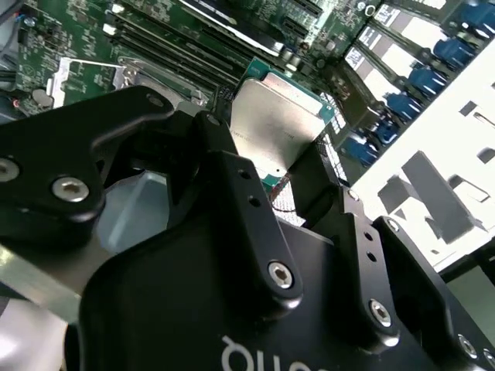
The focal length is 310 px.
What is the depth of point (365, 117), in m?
0.221
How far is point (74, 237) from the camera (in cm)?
6.3
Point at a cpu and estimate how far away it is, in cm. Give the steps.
Position in the image: (280, 116)
Endpoints: (238, 91), (304, 150)
Apparent size = sqrt((304 - 238)**2 + (150 - 91)**2) = 89 px
True size ~ 4.4 cm
Depth = focal length * true size / apparent size = 310 * 4.4 / 89 = 15.3 cm
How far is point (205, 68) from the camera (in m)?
0.309
